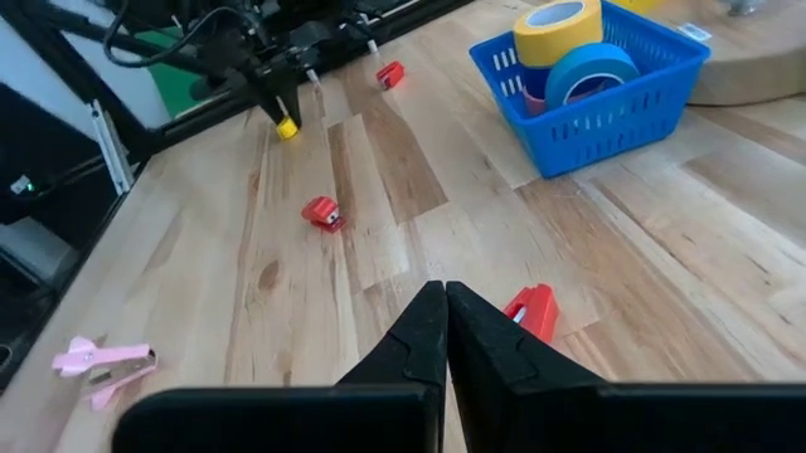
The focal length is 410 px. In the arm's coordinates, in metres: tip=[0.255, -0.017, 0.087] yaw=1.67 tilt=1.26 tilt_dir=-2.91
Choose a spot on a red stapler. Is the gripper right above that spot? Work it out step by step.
Red stapler: at (533, 312)
Spot straight below the gripper: (527, 444)
Error right in the image ≈ 0.017 m
Error up in the image ≈ 0.054 m
Image right, in the arm's axes = (cos(yaw), sin(yaw)) = (cos(1.67), sin(1.67)) = (-0.099, 0.995)
Image up, in the arm's axes = (-sin(yaw), cos(yaw)) = (-0.995, -0.099)
Move = error right * image right + error up * image up = 0.017 * (-0.099, 0.995) + 0.054 * (-0.995, -0.099) = (-0.055, 0.012) m
Goal = tip + move = (0.255, -0.017) + (-0.055, 0.012) = (0.200, -0.005) m
Length of the move = sqrt((-0.055)^2 + 0.012^2) = 0.056 m
Lined up (within 0.02 m)? 0.056 >= 0.02, so no
